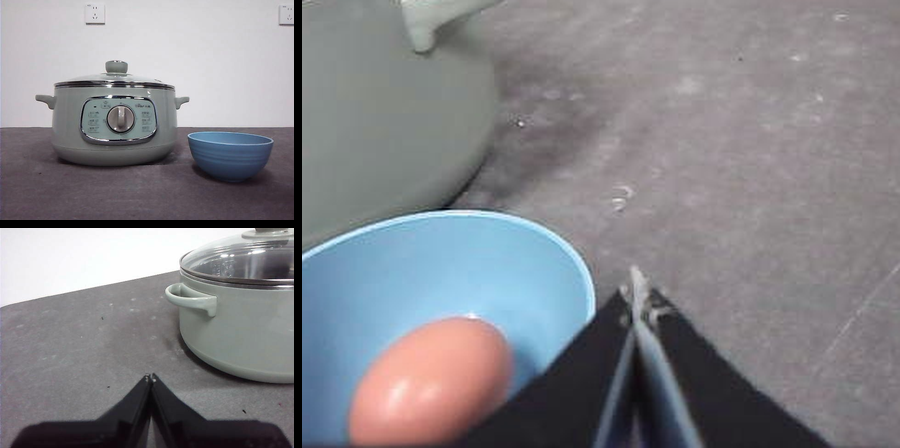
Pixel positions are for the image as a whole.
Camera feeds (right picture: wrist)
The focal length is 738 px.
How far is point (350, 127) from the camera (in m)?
0.304
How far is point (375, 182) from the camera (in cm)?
32.0
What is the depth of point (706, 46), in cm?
55.0
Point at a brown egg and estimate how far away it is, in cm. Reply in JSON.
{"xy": [430, 381], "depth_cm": 23.9}
